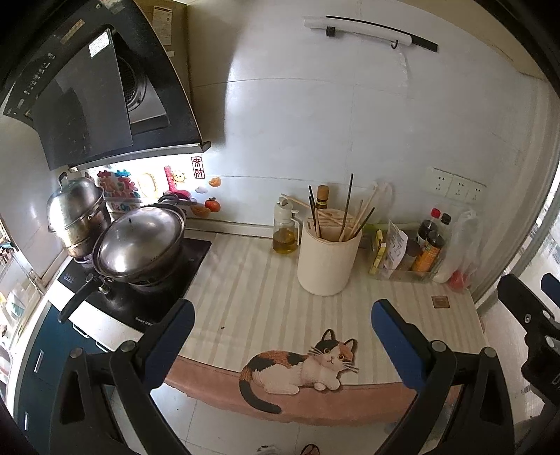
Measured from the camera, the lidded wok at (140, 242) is 49.2 cm away.
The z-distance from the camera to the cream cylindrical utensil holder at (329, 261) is 47.9 cm.
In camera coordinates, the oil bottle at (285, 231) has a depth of 64.4 cm.
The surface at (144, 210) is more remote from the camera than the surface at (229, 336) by 10.7 cm.
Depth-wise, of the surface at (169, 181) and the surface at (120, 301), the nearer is the surface at (120, 301).
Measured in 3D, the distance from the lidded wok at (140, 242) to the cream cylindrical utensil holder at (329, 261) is 49.4 cm.
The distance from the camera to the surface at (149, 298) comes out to 53.3 cm.
